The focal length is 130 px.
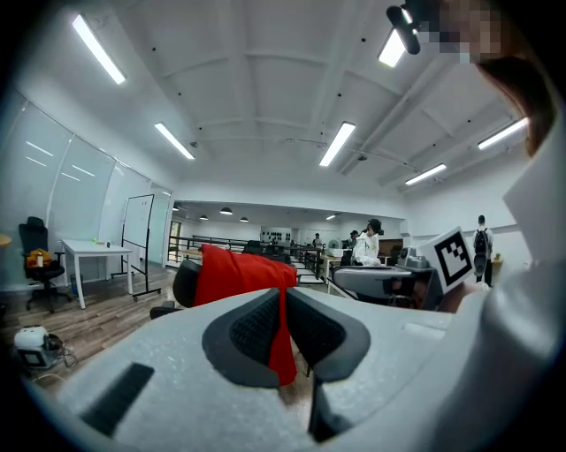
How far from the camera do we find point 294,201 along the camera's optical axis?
13.094ft

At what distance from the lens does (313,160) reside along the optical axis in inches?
153.71

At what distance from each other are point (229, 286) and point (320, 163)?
119.37 inches

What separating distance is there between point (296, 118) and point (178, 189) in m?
4.20

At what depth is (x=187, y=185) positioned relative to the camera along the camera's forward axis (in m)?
3.79

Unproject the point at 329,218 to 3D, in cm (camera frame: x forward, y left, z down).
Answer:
(530.4, -190.4, -19.9)

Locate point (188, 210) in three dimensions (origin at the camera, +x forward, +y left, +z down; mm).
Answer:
(5486, 4416, -601)

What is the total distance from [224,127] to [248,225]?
3.63 meters

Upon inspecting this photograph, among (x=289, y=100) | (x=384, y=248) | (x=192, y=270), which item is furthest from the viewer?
(x=384, y=248)

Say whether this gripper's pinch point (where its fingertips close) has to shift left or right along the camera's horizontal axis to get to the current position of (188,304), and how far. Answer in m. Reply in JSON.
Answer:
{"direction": "left", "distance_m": 0.245}

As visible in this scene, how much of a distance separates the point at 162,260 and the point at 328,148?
5.55m

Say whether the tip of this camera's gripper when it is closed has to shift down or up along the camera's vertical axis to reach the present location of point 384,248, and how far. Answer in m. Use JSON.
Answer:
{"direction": "down", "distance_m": 1.017}

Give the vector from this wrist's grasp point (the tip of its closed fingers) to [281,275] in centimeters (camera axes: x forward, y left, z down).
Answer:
(17.0, 1.1, 6.2)

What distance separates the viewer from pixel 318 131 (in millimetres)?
2797

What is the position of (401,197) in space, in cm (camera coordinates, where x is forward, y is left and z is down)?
(426.6, -472.1, -104.5)

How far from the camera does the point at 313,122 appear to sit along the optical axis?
254.0cm

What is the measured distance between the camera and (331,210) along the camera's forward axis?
159.29 inches

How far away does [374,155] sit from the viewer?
2.44 meters

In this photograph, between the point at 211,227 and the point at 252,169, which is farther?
the point at 211,227

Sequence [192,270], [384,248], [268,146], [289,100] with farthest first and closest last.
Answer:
1. [384,248]
2. [268,146]
3. [289,100]
4. [192,270]

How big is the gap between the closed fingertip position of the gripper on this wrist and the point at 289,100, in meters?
3.24

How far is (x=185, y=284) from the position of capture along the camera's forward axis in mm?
250

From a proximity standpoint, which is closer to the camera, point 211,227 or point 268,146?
point 268,146

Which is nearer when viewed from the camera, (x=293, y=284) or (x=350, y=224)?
(x=293, y=284)

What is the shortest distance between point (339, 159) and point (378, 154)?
1.14 meters

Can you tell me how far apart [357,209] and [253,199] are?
340.0 centimetres

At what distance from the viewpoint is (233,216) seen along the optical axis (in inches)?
210.92
